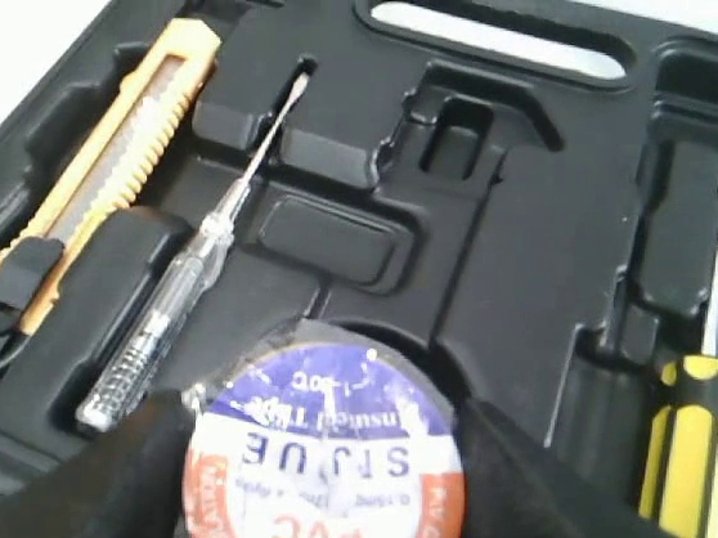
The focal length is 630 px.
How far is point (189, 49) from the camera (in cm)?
23.1
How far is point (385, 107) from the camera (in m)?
0.213
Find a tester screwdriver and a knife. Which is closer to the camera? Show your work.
Tester screwdriver: at (180, 296), depth ≈ 17.9 cm
Knife: at (90, 180), depth ≈ 21.0 cm
Compare the depths: 17.9 < 21.0
Closer: tester screwdriver
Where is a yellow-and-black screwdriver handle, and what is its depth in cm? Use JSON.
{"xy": [681, 439], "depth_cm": 15.9}
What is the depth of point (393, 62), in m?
0.224
